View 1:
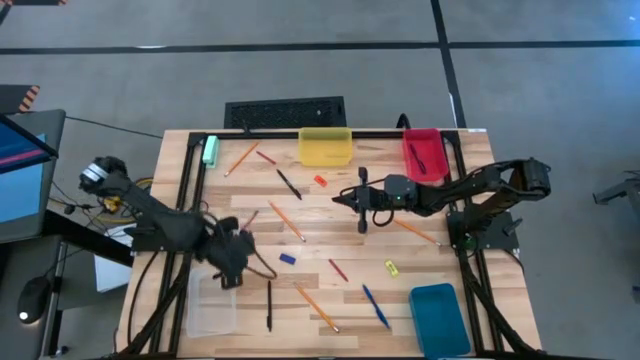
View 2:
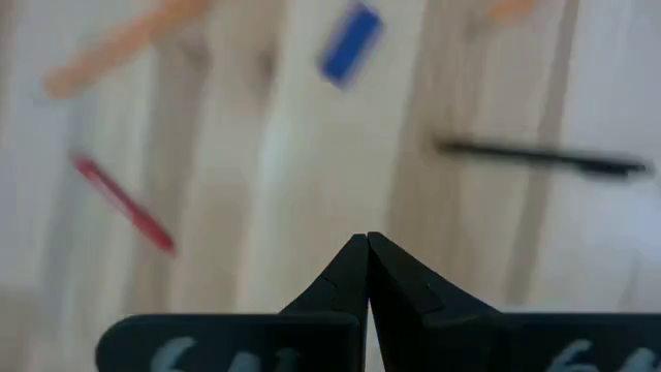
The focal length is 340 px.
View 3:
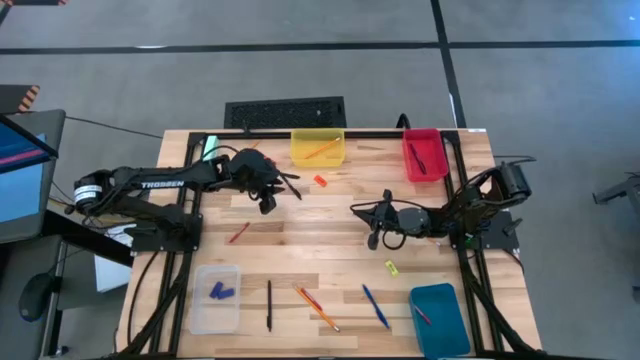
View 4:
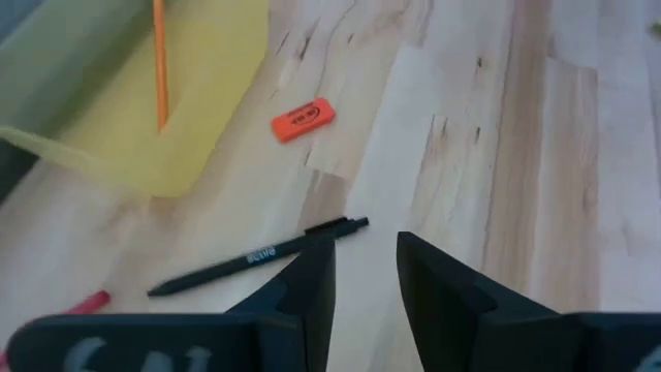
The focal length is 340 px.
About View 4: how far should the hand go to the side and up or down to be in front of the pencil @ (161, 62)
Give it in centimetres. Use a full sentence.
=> Aligning the claw with the pencil @ (161, 62) in the gripper frame takes 15 centimetres left and 6 centimetres up.
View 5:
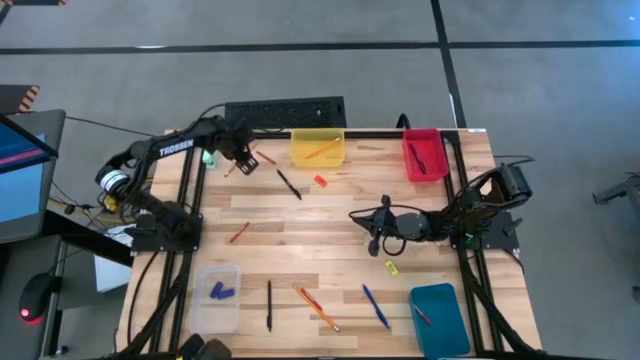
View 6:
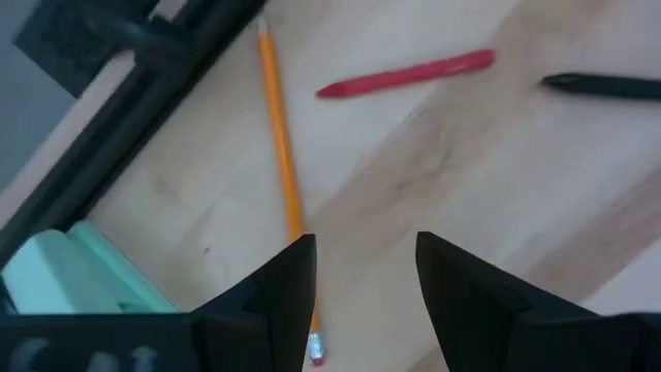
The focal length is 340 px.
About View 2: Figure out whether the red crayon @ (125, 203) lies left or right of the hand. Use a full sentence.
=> Compared with the jaws, the red crayon @ (125, 203) is off to the left.
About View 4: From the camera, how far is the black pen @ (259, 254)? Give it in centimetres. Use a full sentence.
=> Measured from the camera, the black pen @ (259, 254) is 21 centimetres away.
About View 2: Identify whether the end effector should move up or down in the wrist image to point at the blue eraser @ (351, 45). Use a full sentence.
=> For the fingers to point right at the blue eraser @ (351, 45), the wrist-cam view says move up.
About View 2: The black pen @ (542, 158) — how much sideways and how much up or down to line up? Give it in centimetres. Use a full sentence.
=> To point right at the black pen @ (542, 158), I need to shift 12 centimetres right and 0 centimetres up.
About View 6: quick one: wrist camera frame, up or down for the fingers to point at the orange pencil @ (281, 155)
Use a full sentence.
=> The gripper, to aim squarely at the orange pencil @ (281, 155), must move in the image up.
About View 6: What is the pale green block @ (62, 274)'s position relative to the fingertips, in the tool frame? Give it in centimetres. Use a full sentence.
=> I can touch the pale green block @ (62, 274) with my fingertips by moving 14 centimetres left, 4 centimetres down and 4 centimetres forward.
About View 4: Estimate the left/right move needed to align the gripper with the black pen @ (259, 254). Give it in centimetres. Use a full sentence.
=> Laterally, the black pen @ (259, 254) lies away from the gripper tips by 6 centimetres left.
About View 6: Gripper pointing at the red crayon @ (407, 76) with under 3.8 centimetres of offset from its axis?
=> no
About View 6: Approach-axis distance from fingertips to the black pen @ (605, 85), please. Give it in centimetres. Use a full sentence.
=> The remaining forward travel before the fingers are even with the black pen @ (605, 85) is 6 centimetres.
